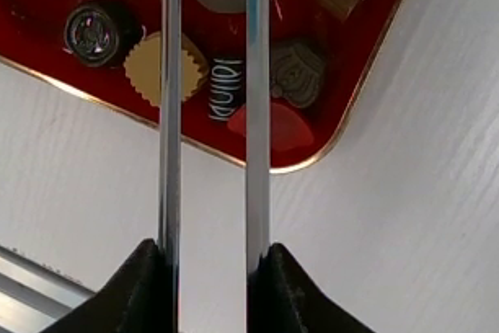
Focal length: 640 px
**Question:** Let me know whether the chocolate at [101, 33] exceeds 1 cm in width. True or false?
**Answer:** True

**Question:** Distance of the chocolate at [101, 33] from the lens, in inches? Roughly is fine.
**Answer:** 10 in

